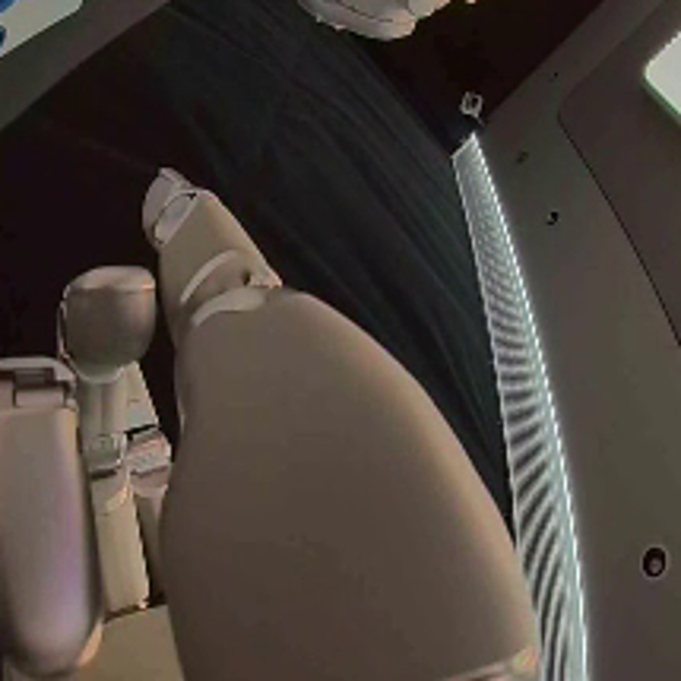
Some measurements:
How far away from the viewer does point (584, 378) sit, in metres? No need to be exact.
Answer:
Around 1.54 metres.
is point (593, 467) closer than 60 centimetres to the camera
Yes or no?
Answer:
No
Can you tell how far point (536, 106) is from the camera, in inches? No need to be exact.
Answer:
Somewhere near 100 inches.
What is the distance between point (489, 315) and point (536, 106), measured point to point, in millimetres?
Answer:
Best guess: 1329 millimetres.
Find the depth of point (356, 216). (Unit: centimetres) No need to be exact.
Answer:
141 centimetres, roughly.
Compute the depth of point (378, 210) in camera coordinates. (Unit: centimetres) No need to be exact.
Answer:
Depth: 157 centimetres.
